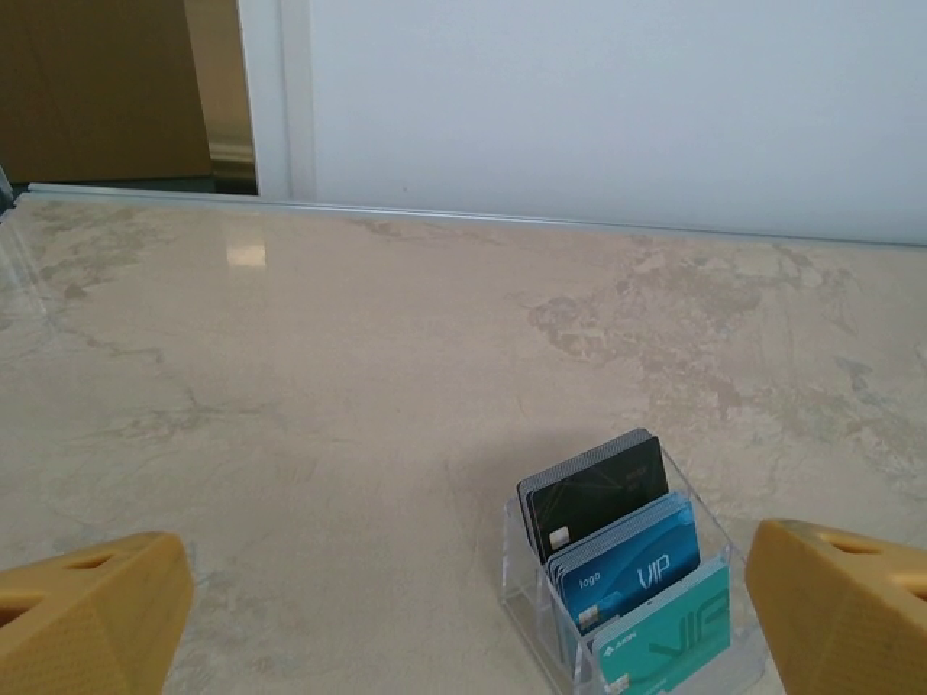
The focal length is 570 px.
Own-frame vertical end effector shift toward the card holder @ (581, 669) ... Down
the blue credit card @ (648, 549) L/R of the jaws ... Right
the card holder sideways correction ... 5 cm to the right
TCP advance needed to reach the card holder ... 9 cm
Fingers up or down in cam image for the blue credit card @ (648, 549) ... Down
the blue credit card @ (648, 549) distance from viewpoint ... 28 cm
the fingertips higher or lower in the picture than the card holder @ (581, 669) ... Higher
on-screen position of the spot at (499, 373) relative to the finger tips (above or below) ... Above
